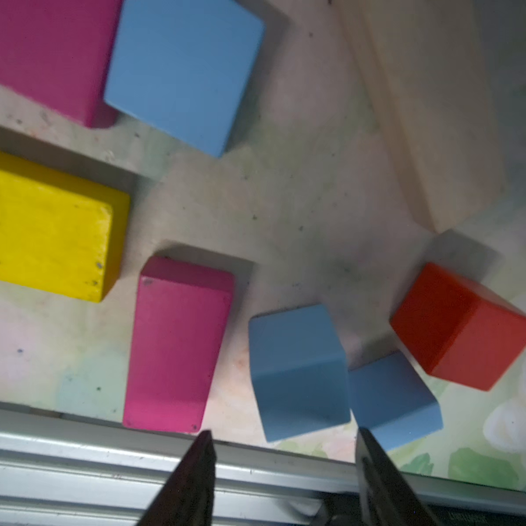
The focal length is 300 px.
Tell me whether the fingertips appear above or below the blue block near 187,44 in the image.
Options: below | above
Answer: below
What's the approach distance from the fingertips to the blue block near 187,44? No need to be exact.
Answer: 17 mm
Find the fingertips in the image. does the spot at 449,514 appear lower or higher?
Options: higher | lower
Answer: lower
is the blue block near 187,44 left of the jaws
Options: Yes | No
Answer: Yes
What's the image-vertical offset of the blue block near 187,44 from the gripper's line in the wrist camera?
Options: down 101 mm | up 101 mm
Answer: up 101 mm
